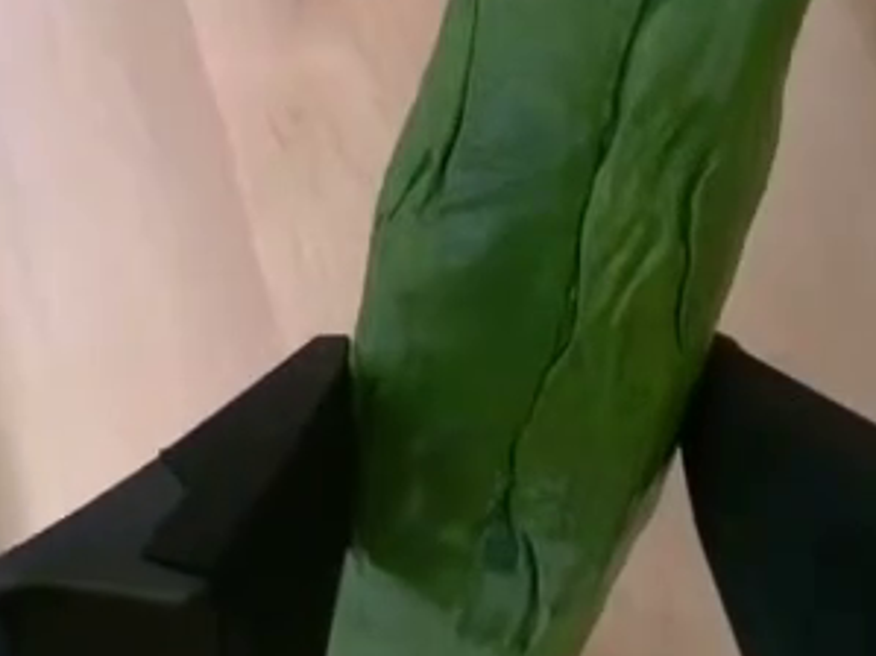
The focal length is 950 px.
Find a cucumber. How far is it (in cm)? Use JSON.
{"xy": [578, 171], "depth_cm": 8.8}
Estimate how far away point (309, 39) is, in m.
0.213
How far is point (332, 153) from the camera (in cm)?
21.0
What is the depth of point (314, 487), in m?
0.078
